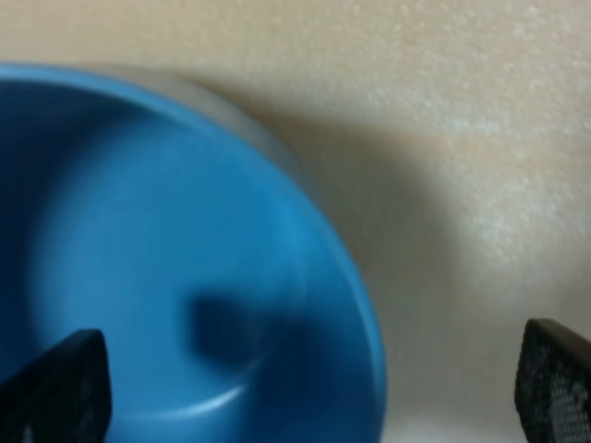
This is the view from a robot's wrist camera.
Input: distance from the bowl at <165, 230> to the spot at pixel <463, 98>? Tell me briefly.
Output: The straight-line distance between the bowl at <165, 230> and the spot at pixel <463, 98> is 8 cm.
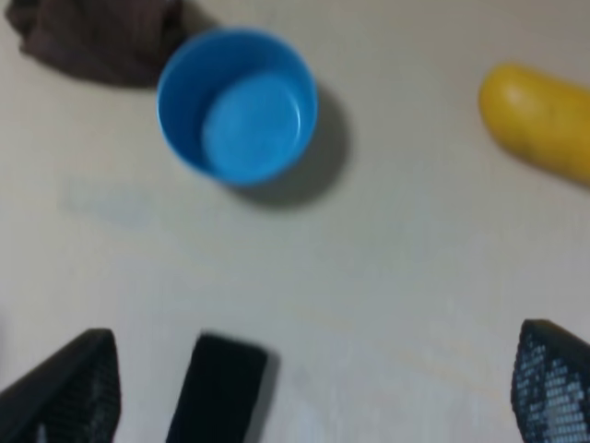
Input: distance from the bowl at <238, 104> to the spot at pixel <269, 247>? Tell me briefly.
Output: The straight-line distance between the bowl at <238, 104> and the spot at pixel <269, 247> is 12 cm.
